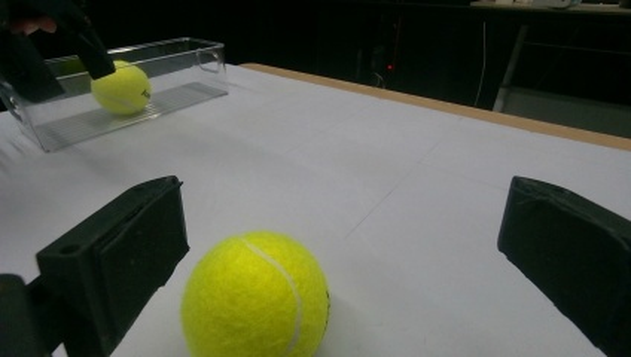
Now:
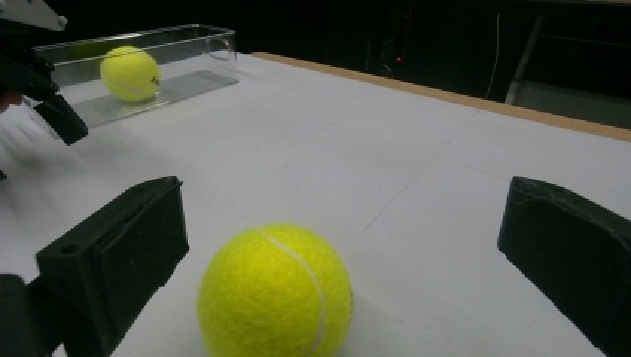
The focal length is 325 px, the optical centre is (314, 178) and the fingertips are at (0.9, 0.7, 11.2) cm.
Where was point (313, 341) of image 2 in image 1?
[289, 341]
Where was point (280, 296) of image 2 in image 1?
[257, 299]
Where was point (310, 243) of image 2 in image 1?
[287, 249]
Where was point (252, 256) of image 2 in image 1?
[231, 262]
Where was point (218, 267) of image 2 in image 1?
[199, 273]
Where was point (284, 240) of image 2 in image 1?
[263, 246]
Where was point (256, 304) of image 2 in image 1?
[235, 307]
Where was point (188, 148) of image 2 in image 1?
[177, 159]
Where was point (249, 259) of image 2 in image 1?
[228, 265]
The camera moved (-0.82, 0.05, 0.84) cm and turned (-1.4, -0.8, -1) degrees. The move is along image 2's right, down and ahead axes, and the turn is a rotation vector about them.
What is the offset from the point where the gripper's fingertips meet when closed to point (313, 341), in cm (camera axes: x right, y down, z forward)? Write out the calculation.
In image 1: (289, 341)
Lens distortion: small
Corrected for the turn = (289, 341) rotated by (1.4, 0.8, 1) degrees = (291, 331)
Shift in x = 291 - 313 = -22 px
Pixels from centre = 291 - 314 = -23 px
Depth = (focal length * move right - pixels from centre * move ahead) / shift = (325 * (-0.82) - (-23) * 0.84) / (-22) = (-266.5 - (-19.32)) / (-22) = -247.18 / (-22) = 11.2 cm
Right of the camera = (x - centre x) * depth / focal length = (313 - 314) * 11.2 / 325 = 0.0 cm
Down from the camera = (y - centre y) * depth / focal length = (341 - 178) * 11.2 / 325 = 5.6 cm
Offset = (right, down, depth) - fingertips = (0.0, 5.6, 11.2) - (0.9, 0.7, 11.2) = (-0.9, 4.9, 0.0) cm
Would closing now pinch that exact spot? no
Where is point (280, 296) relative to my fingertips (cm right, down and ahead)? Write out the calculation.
In image 1: (257, 299)
Lens distortion: small
Corrected for the turn = (257, 299) rotated by (1.4, 0.8, 1) degrees = (260, 289)
Shift in x = 260 - 280 = -20 px
Pixels from centre = 260 - 314 = -54 px
Depth = (focal length * move right - pixels from centre * move ahead) / shift = (325 * (-0.82) - (-54) * 0.84) / (-20) = (-266.5 - (-45.36)) / (-20) = -221.14 / (-20) = 11.1 cm
Right of the camera = (x - centre x) * depth / focal length = (280 - 314) * 11.1 / 325 = -1.2 cm
Down from the camera = (y - centre y) * depth / focal length = (296 - 178) * 11.1 / 325 = 4.0 cm
Offset = (right, down, depth) - fingertips = (-1.2, 4.0, 11.1) - (0.9, 0.7, 11.2) = (-2.1, 3.3, -0.1) cm
Would closing now pinch that exact spot? no
